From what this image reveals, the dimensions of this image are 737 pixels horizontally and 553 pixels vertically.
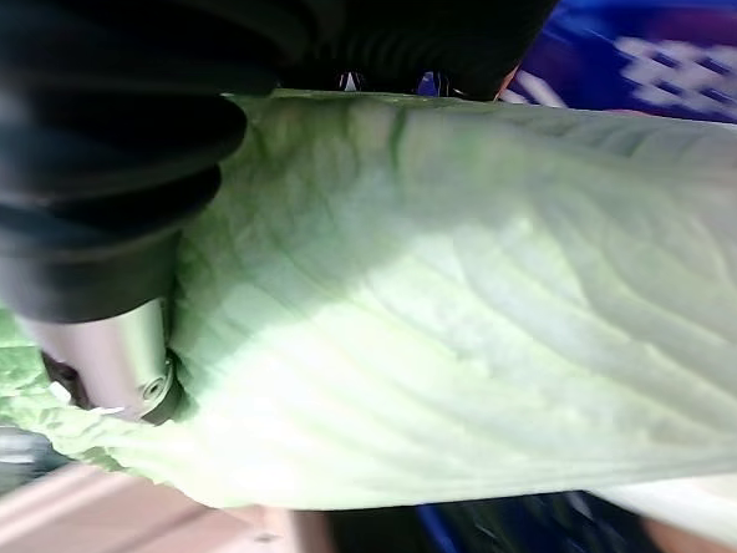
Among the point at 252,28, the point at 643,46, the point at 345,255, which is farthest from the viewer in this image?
the point at 643,46

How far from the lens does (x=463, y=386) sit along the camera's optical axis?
9.5cm

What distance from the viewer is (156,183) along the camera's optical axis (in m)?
0.06

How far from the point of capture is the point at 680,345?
3.53 inches

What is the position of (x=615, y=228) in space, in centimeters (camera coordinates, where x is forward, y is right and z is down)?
(8.8, 5.3, -1.0)

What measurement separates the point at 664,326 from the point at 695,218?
2.3cm

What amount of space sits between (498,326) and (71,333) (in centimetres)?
8.6

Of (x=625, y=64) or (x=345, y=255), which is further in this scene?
(x=625, y=64)

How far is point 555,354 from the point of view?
9.7 cm

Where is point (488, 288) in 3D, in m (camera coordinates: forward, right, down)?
(0.090, 0.027, 0.003)

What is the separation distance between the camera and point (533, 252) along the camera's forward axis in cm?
8.8

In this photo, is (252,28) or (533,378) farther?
(533,378)

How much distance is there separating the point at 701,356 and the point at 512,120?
0.07 m

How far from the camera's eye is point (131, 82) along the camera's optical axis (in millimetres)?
46

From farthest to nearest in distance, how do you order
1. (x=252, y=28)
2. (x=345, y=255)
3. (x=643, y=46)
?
(x=643, y=46) > (x=345, y=255) > (x=252, y=28)

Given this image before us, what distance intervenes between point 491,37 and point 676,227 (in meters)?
0.06

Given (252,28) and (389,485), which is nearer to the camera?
(252,28)

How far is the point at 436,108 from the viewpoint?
8.6 centimetres

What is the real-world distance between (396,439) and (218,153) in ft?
0.25

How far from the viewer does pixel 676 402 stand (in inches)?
3.76

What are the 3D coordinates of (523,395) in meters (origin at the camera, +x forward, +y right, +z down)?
(0.100, 0.039, 0.030)

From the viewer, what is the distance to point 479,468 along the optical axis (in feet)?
0.33

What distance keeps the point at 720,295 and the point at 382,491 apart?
0.299 feet
